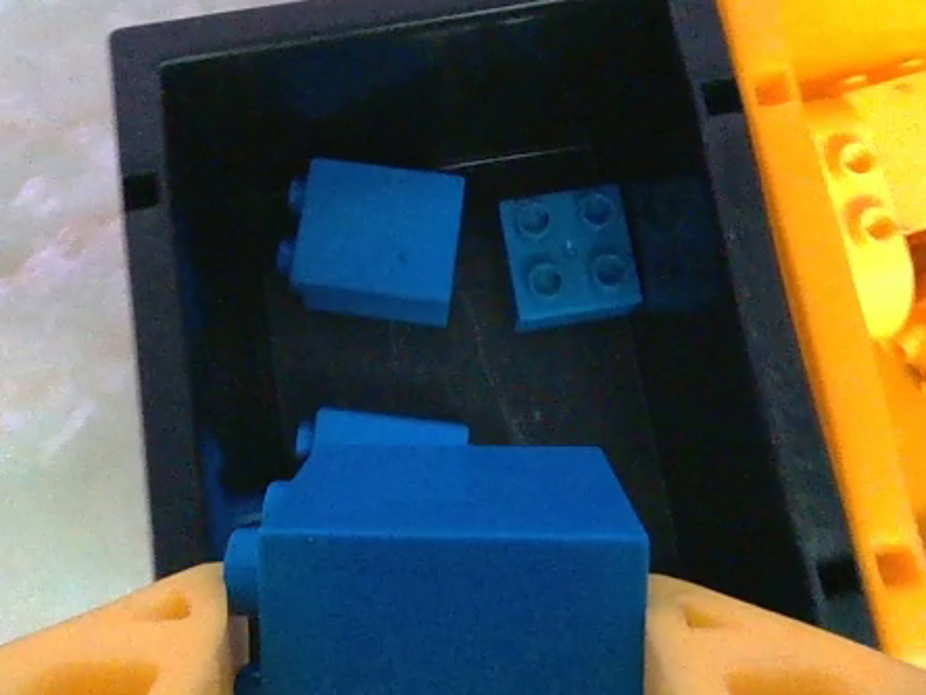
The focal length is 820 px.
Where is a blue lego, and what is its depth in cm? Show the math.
Pixel: (451, 668)
Edge pixels: (259, 628), (643, 628)
Size in pixels = 643 - 259 = 384 px
Actual size ≈ 3.5 cm
Depth = focal length × actual size / size in pixels = 820 × 3.5 / 384 = 7.5 cm
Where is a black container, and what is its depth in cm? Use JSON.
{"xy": [136, 291], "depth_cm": 15.1}
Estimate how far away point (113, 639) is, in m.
0.07
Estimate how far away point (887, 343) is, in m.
0.22
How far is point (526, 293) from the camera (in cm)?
20.7
